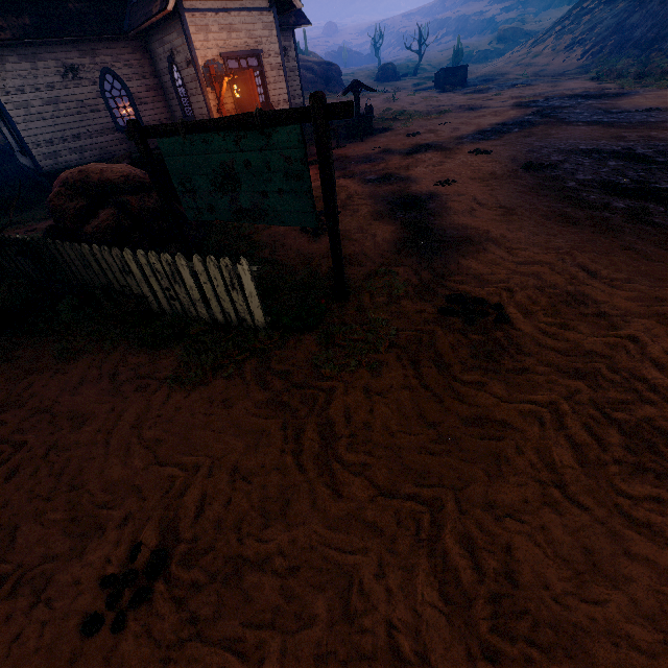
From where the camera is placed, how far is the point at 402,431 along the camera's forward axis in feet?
9.50

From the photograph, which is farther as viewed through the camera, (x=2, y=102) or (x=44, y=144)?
(x=44, y=144)

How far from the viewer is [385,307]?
441 centimetres

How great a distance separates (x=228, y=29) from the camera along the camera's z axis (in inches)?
496

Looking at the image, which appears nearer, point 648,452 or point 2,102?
point 648,452

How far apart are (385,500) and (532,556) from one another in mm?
937

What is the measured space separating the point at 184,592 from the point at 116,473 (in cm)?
129

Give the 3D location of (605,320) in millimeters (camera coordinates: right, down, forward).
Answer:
(2999, -144, 3684)

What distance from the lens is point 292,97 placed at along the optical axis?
63.5 feet

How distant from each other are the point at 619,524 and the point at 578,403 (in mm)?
1022

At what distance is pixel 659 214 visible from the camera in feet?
18.4

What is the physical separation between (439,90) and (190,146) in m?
38.6

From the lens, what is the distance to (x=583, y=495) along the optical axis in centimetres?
229

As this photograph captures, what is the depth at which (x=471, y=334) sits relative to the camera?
377 centimetres

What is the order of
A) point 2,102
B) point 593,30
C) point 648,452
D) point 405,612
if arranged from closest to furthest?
point 405,612 < point 648,452 < point 2,102 < point 593,30

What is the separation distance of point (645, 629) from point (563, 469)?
0.90m

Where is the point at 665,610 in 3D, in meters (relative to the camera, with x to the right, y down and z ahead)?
(1.78, 1.48, 1.79)

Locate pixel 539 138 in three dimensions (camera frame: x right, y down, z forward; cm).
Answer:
(692, -660, 1127)

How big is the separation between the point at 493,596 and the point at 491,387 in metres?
1.67

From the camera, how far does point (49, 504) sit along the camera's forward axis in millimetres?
2754

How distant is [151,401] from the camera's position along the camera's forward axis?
3.59 m

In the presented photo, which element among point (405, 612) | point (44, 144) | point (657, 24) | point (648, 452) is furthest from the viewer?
point (657, 24)

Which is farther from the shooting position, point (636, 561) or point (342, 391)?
point (342, 391)
